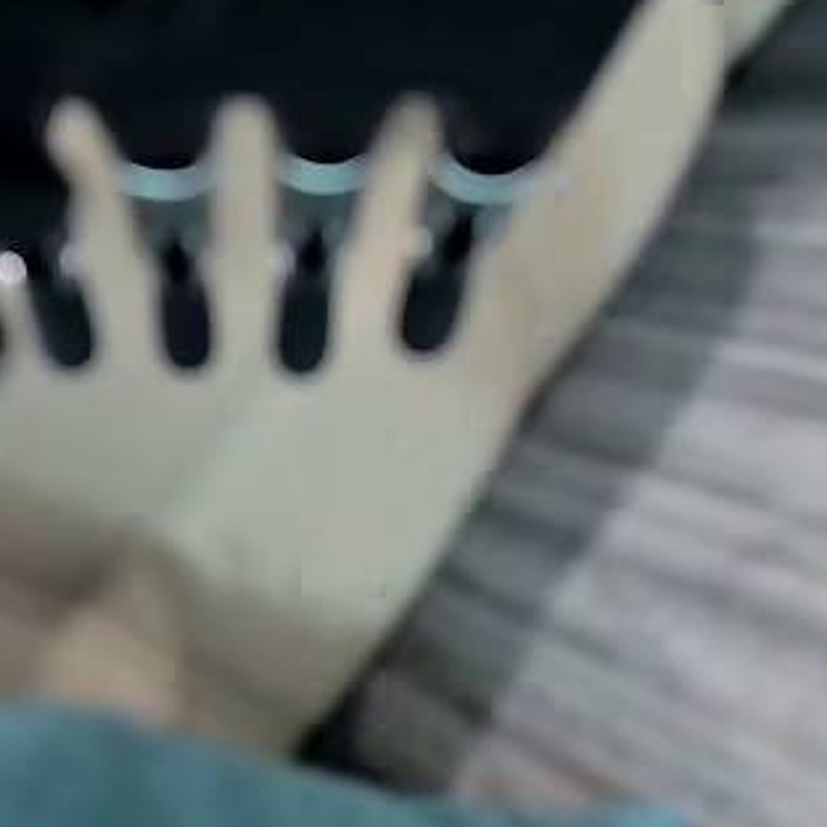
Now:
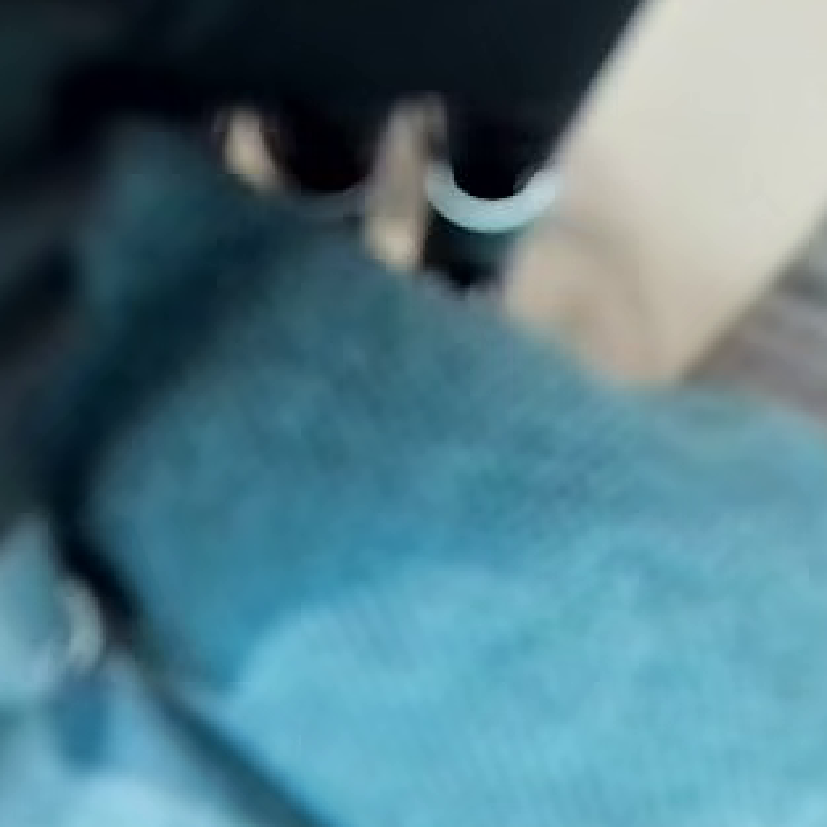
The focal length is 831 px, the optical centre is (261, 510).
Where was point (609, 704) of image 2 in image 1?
out of view
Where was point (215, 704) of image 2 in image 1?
out of view
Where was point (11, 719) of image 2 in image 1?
out of view
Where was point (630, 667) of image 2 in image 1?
out of view
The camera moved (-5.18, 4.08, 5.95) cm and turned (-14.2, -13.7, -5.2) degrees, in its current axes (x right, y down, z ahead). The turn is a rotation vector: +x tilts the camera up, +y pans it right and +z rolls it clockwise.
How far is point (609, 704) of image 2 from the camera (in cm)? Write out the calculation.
Same point in image 1: out of view, so can't triangulate
Depth ≈ 8.9 cm
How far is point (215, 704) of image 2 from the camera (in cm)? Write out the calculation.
Same point in image 1: out of view, so can't triangulate
Depth ≈ 9.6 cm
